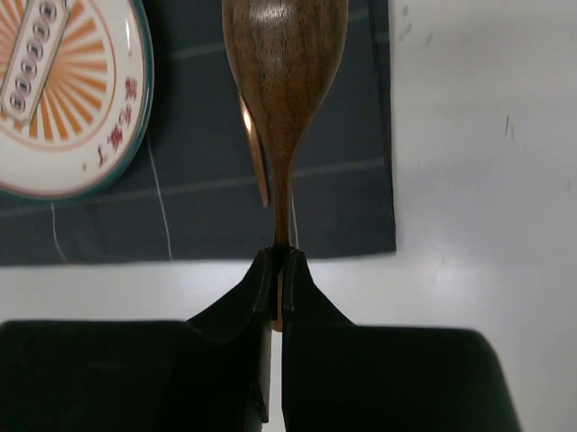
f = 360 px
### i need the depth for the surface at [81, 121]
I'd say 25.1 cm.

### Checking: how far is the surface at [557, 195] from the surface at [239, 19]?
About 22.7 cm.

### The surface at [323, 68] to the surface at [133, 218], how far?
Around 21.9 cm, point to point.

### Estimate how far from the lens the surface at [323, 68] is.
10.3 cm.

### At what distance from the camera does the surface at [438, 75] appear?
The surface at [438, 75] sits about 21.4 cm away.

### Depth estimate for the surface at [557, 195], please.
Around 22.5 cm.

